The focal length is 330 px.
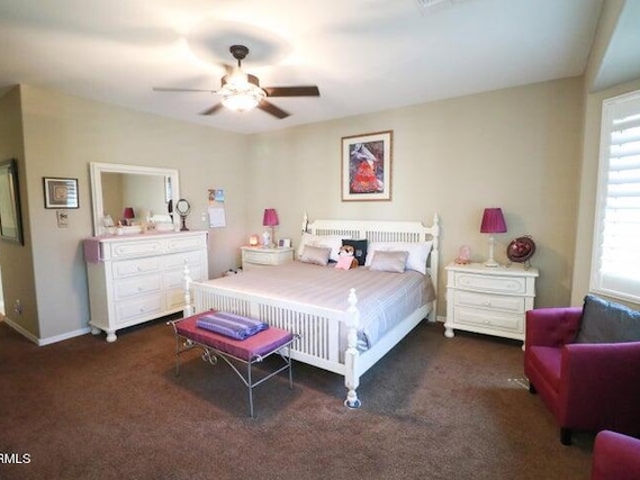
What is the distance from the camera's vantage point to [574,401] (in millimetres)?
1945

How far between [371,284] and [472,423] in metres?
1.39

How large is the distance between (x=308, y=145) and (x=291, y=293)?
112 inches

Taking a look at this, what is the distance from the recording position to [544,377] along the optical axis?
7.35 feet

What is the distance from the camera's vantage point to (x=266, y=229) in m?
5.56

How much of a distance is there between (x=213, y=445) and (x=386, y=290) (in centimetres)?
185

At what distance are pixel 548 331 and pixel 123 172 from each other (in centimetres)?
459

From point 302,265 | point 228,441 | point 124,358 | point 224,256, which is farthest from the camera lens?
point 224,256

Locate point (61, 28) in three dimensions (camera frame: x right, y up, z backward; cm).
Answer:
(-178, 145, -219)

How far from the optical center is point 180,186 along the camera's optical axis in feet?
15.0

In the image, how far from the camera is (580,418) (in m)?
1.96

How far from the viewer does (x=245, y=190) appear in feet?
18.5

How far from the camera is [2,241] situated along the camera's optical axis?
3862 millimetres

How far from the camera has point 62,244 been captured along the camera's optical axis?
353 cm

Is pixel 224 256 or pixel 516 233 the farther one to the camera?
pixel 224 256

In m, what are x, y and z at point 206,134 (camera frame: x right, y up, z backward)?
(-1.73, 1.60, -4.91)

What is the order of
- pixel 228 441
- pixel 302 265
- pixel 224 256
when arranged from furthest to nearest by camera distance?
pixel 224 256
pixel 302 265
pixel 228 441

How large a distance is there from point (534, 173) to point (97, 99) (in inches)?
192

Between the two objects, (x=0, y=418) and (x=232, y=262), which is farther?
(x=232, y=262)

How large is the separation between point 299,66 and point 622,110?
2.61 meters

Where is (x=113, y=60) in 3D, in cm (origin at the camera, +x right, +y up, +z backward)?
(-173, 150, -268)

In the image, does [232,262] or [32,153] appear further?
[232,262]

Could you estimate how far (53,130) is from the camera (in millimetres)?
3387
